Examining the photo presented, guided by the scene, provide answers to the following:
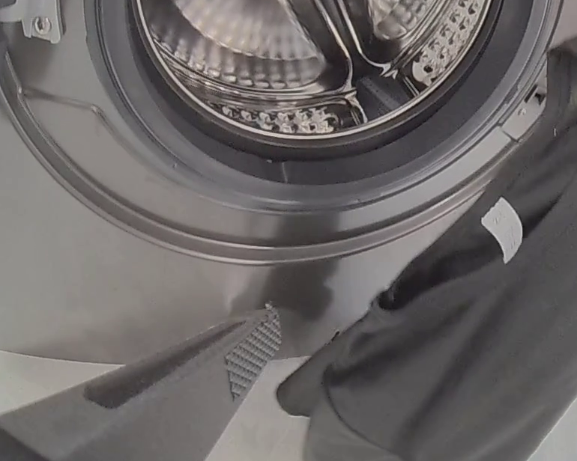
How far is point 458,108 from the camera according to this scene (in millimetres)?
319

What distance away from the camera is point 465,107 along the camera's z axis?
1.020 feet

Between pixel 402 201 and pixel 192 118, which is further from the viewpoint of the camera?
pixel 402 201

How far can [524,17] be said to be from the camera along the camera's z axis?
0.23 metres

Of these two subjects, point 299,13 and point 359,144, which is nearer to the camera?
point 359,144

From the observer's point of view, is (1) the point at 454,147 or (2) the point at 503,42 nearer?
(2) the point at 503,42

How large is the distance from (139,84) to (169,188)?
0.09 metres

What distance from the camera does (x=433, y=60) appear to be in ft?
1.65

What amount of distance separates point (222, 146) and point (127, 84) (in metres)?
0.11

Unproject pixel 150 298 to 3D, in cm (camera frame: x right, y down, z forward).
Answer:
(-13.2, 6.6, 39.9)

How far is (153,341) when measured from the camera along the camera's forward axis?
1.495 feet

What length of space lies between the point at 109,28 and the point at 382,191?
0.810 ft

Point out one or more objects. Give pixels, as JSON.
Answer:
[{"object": "shirt", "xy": [546, 248]}]

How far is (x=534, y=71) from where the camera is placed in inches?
10.54

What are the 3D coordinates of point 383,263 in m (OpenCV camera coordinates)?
(0.101, 0.038, 0.432)

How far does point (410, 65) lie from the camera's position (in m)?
0.54

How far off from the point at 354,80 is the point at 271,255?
0.34 metres

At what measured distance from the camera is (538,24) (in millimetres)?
226
